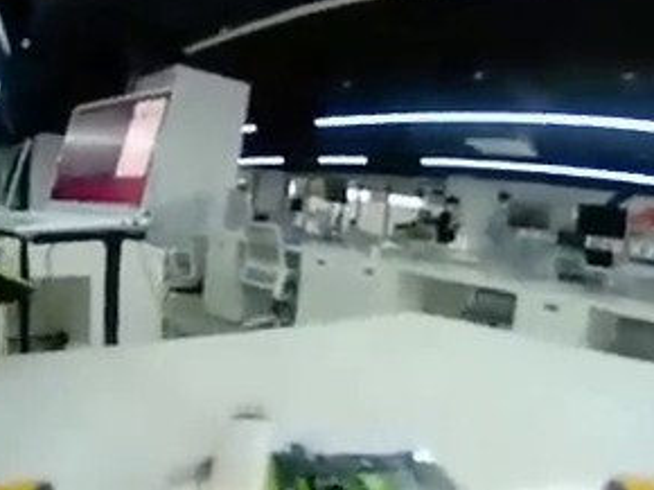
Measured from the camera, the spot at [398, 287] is 2.94 m away.
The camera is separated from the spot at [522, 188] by 4.98 m.
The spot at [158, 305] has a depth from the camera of 2.23 m.
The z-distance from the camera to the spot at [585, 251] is 4.56 m.
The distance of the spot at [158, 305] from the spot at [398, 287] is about 1.46 m.
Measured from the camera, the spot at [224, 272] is 3.96 m away.
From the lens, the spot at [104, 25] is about 0.78 m away.
